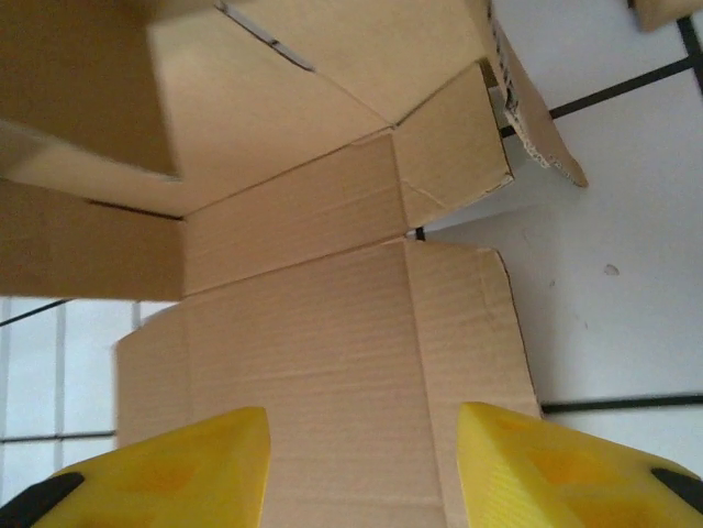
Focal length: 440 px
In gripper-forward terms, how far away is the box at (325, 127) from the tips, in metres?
0.121 metres

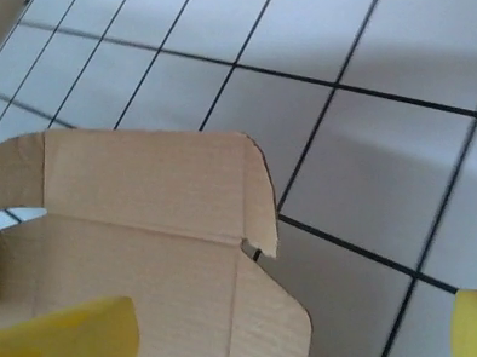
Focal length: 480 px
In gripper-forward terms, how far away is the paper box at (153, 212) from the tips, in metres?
0.128 metres

